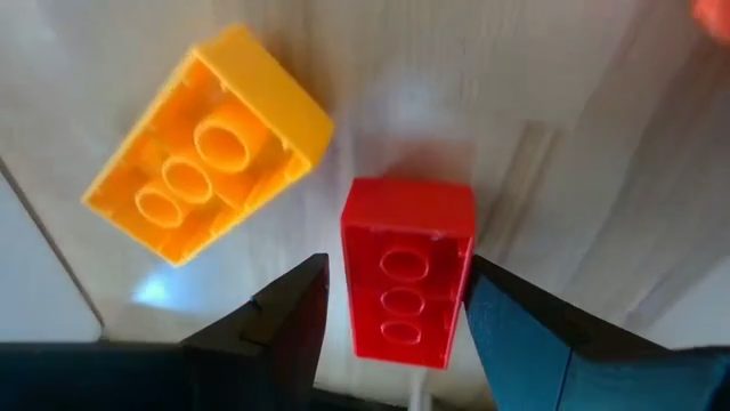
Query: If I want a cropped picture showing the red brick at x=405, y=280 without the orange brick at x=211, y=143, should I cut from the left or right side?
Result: Left.
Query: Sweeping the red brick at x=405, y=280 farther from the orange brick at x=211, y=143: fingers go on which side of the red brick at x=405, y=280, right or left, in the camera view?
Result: Left.
